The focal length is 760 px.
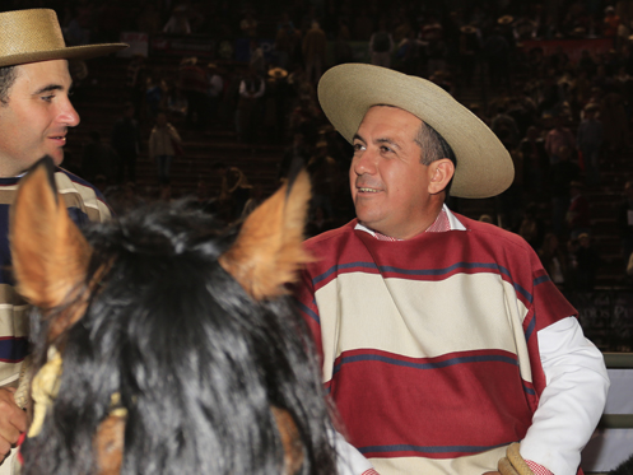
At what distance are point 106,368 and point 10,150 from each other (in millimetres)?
1457

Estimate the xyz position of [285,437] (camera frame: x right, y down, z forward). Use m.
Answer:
(-0.04, 0.28, 1.05)

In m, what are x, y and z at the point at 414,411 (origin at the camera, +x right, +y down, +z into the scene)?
(0.29, 0.52, 2.29)

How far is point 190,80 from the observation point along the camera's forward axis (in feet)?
55.0

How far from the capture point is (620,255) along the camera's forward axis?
530 inches

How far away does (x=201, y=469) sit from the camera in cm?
96

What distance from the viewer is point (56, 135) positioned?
91.1 inches

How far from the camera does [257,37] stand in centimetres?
2097

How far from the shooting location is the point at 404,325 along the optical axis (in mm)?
2394

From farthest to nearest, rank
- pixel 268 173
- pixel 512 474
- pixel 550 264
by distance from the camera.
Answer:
pixel 268 173
pixel 550 264
pixel 512 474

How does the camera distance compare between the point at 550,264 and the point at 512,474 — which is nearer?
the point at 512,474

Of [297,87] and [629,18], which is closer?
[297,87]

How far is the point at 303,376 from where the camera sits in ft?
3.62

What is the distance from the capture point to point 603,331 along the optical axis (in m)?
10.2

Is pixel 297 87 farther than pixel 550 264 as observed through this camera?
Yes

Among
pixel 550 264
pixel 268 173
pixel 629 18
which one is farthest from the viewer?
pixel 629 18

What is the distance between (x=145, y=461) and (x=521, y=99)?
51.4 ft

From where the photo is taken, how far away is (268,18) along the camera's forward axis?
75.9 feet

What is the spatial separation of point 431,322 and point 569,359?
46 centimetres

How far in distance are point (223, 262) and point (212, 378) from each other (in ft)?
0.59

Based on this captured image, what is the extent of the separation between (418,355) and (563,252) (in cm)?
1081

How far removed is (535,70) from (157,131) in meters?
9.76

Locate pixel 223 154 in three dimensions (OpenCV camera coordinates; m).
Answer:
(-2.01, -1.79, 16.29)
